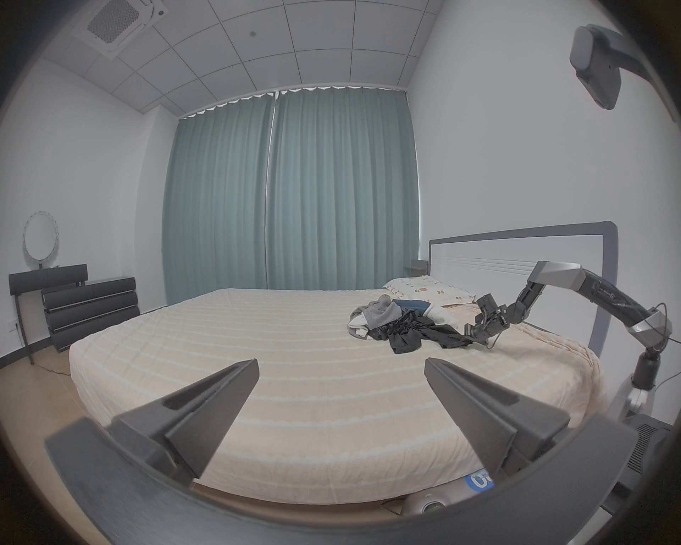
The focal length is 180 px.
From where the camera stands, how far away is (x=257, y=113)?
1765mm

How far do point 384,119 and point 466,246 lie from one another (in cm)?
184.3

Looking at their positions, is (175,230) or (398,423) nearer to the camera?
(398,423)

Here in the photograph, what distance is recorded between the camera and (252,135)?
5.902 ft

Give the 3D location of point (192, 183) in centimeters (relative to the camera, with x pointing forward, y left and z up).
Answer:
(185.1, 190.5, 115.5)

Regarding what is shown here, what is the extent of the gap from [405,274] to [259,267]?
1.64 metres

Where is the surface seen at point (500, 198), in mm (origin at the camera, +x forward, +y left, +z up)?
(759, -873, 400)

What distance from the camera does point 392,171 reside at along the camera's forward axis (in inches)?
73.70

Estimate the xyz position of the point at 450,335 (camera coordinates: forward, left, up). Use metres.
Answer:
(0.629, -0.432, -0.245)

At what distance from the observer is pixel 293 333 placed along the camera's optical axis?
2.420 ft

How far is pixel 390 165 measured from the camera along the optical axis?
1863 millimetres

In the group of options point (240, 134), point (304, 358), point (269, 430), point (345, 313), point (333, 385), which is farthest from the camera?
point (240, 134)

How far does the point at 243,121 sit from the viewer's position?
177.3 centimetres

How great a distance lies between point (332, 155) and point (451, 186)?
129.2cm

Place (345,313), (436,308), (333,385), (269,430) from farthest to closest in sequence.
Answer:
1. (345,313)
2. (436,308)
3. (333,385)
4. (269,430)

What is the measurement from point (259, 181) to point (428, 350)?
7.247 ft

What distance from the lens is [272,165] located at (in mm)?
1849

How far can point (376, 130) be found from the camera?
5.935ft

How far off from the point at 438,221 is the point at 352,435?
5.488ft

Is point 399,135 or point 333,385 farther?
point 399,135

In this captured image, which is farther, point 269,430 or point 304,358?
point 304,358

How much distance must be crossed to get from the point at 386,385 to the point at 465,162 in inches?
56.24

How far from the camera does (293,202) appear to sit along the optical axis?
190.1cm
